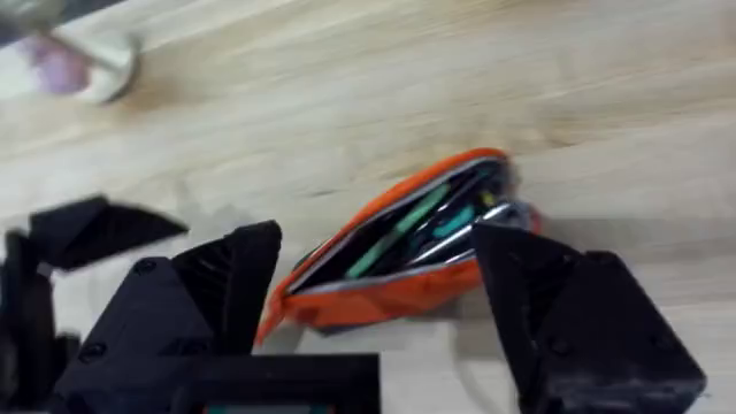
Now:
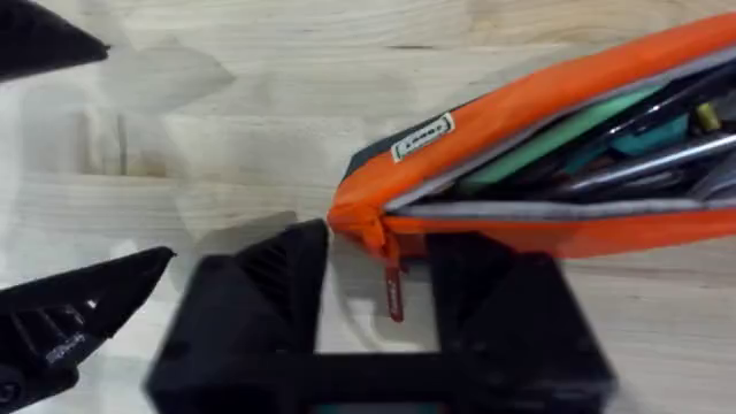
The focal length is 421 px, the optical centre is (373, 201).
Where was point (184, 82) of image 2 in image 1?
[192, 236]
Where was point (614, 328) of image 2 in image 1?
[481, 359]
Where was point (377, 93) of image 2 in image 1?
[306, 224]
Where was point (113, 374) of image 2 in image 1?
out of view
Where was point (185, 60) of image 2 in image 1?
[192, 222]
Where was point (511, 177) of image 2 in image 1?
[376, 263]
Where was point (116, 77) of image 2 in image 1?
hidden
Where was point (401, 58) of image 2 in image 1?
[318, 199]
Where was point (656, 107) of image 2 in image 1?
[443, 208]
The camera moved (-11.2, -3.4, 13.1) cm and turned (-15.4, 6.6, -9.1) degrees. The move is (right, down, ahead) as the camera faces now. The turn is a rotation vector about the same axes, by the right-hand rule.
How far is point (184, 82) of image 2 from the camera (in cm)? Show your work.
Match in image 1: (192, 236)
Lens distortion: small
With the camera's turn undone = (192, 236) rotated by (15.4, -6.6, 9.1) degrees = (132, 85)
Parallax in x = 132 − 184 = -52 px
Pixels from centre = 132 − 373 = -241 px
Depth = (focal length × move right − pixels from centre × move ahead) / parallax = (421 × (-11.2) − (-241) × 13.1) / (-52) = (-4715.2 − (-3157.1)) / (-52) = -1558.1 / (-52) = 30.0 cm
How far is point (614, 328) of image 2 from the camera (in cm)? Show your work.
Match in image 1: (481, 359)
Lens distortion: small
With the camera's turn undone = (481, 359) rotated by (15.4, -6.6, 9.1) degrees = (410, 248)
Parallax in x = 410 − 614 = -204 px
Pixels from centre = 410 − 373 = 37 px
Depth = (focal length × move right − pixels from centre × move ahead) / parallax = (421 × (-11.2) − 37 × 13.1) / (-204) = (-4715.2 − 484.7) / (-204) = -5199.9 / (-204) = 25.5 cm
